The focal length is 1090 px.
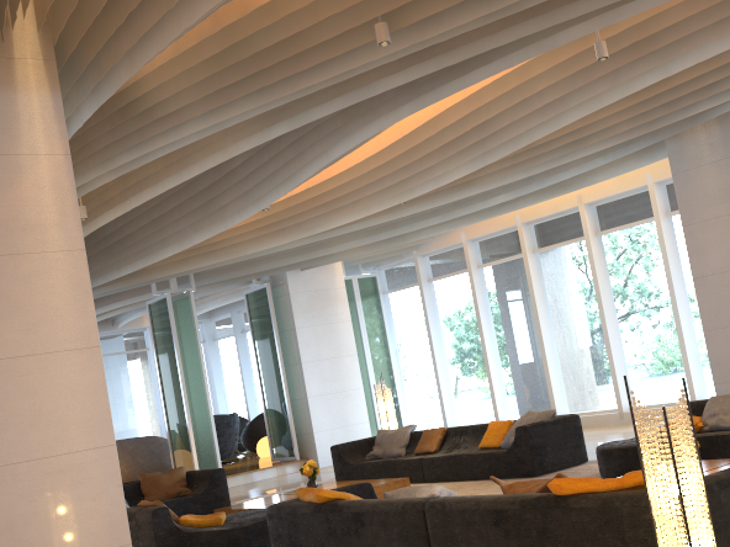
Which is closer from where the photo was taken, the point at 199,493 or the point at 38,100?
the point at 38,100

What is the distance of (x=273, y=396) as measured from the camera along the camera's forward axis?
1981 centimetres

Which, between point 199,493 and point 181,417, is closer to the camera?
point 199,493

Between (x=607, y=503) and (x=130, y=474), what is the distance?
15916 millimetres

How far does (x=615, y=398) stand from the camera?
55.5 feet

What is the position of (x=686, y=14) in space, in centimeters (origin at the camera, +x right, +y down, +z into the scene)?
(254, -205, 866)

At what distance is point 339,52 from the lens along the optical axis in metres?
7.47

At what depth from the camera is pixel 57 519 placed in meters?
6.54

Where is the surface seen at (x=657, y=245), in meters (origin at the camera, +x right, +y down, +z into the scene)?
(4.39, -0.41, 16.35)

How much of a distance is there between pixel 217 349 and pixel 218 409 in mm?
1480

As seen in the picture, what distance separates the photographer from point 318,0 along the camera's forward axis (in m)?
7.23

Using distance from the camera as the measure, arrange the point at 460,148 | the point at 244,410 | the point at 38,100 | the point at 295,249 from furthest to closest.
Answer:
the point at 244,410
the point at 295,249
the point at 460,148
the point at 38,100

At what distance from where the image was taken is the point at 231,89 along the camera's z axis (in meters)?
8.14

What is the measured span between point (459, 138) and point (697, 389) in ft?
20.6

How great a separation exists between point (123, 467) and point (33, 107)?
14188 mm

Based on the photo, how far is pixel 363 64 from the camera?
7.69 metres

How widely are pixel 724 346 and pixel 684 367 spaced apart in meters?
3.45

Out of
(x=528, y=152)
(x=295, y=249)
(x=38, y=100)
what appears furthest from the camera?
(x=295, y=249)

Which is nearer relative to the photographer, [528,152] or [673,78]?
[673,78]

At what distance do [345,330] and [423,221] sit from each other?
4.07 metres

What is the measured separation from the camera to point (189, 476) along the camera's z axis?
14483 mm

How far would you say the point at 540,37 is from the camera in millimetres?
7976

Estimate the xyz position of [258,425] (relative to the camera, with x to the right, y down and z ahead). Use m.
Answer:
(-2.26, 3.22, 23.09)
